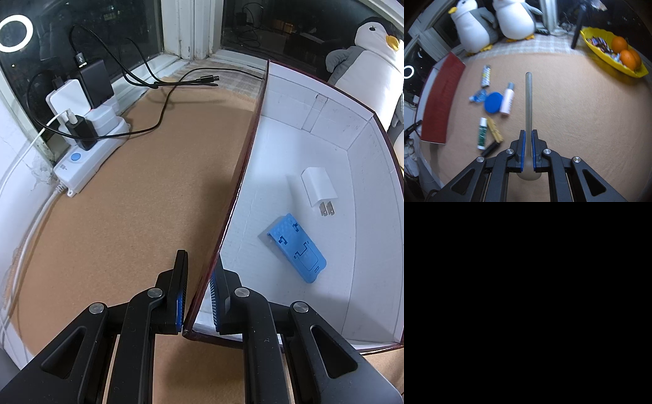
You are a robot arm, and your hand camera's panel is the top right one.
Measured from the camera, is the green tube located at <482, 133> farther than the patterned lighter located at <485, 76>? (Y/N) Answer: N
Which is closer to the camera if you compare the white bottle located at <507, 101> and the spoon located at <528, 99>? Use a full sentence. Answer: Of the white bottle located at <507, 101> and the spoon located at <528, 99>, the lower depth value goes to the spoon.
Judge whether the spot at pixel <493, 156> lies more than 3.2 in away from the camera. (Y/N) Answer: Y
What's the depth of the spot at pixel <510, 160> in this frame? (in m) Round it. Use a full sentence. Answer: From the viewpoint of this photo, the spot at pixel <510, 160> is 0.07 m away.
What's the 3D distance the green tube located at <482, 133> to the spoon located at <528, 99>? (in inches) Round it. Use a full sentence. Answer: Between the green tube located at <482, 133> and the spoon located at <528, 99>, the distance is 5 in.
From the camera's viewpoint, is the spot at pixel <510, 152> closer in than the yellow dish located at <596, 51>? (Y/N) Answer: Y
